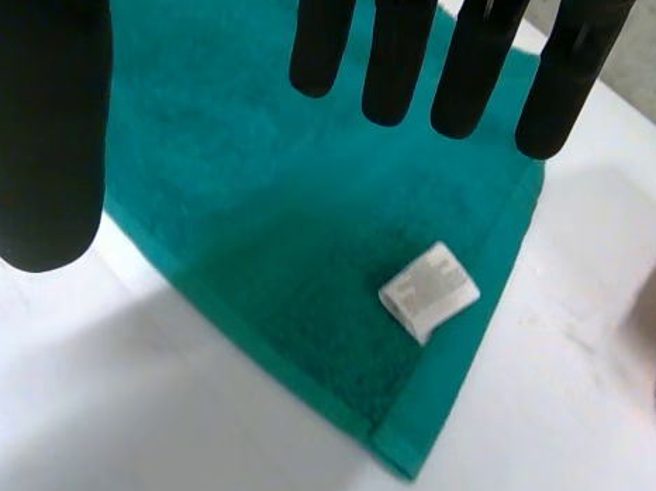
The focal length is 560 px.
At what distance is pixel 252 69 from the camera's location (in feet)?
0.83

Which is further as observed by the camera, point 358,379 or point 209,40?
point 209,40

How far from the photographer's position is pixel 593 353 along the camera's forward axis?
251 mm

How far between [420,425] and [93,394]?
10.2cm

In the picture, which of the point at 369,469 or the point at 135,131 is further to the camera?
the point at 135,131

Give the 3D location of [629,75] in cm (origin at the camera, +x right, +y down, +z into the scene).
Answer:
(29.4, -16.6, 53.9)

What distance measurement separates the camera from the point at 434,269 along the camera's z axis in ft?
0.71

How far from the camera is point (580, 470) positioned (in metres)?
0.20

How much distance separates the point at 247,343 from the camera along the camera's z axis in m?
0.17

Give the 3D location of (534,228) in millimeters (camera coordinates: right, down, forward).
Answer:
(109, -9, 294)

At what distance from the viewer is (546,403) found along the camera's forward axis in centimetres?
21.8

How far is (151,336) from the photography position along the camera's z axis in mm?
162

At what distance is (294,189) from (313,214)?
0.53 inches

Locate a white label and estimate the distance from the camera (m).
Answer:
(428, 291), 0.212 m

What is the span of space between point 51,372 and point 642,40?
575 mm

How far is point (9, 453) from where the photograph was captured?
13.0 centimetres

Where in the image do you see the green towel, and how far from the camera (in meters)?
(283, 189), 0.222 meters

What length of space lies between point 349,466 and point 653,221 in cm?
30.7
